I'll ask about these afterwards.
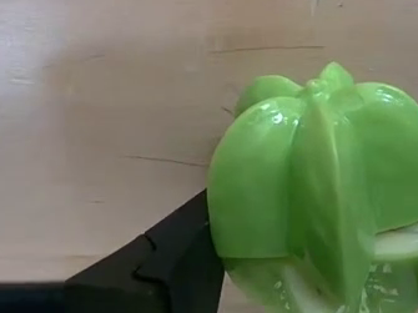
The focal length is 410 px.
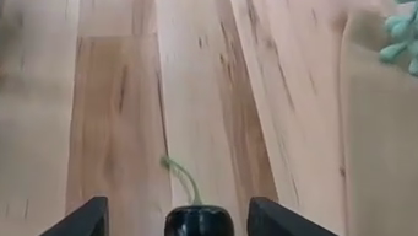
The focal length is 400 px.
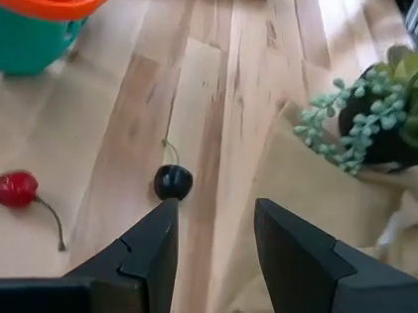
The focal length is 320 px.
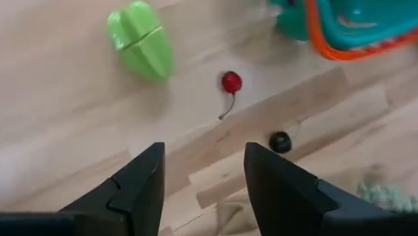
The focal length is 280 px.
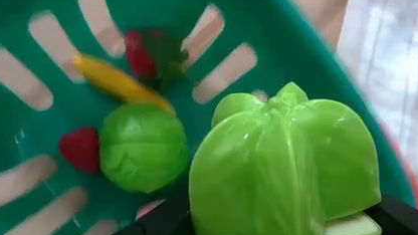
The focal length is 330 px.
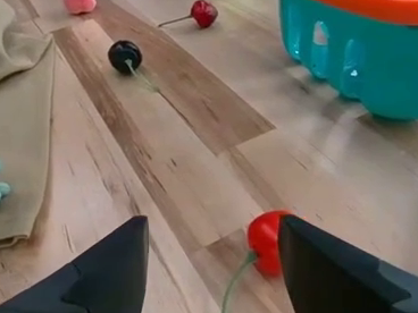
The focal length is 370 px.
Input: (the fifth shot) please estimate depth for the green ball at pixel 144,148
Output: around 7.1 in
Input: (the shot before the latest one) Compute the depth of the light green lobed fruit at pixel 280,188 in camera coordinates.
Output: around 2.8 in
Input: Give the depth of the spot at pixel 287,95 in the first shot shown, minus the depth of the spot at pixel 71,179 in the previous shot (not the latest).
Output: -4.7 in
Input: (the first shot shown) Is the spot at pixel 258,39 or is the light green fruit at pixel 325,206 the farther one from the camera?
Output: the spot at pixel 258,39
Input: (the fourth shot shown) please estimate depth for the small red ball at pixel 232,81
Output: around 12.0 in
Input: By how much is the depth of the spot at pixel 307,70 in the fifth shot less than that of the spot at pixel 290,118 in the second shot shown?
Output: 1.7 in
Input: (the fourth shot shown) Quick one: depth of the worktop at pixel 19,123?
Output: around 10.5 in
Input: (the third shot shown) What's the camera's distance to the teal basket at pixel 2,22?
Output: around 6.5 in
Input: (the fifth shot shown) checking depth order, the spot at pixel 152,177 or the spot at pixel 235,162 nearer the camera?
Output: the spot at pixel 235,162
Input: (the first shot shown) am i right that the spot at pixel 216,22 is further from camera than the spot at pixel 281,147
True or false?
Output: true
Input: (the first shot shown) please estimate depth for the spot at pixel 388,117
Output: around 2.9 in
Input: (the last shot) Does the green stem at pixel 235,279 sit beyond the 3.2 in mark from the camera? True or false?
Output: true
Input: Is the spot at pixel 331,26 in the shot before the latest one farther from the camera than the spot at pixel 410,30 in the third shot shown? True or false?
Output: false
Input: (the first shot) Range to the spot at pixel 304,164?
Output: around 3.0 in
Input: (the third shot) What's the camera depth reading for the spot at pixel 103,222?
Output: around 7.5 in
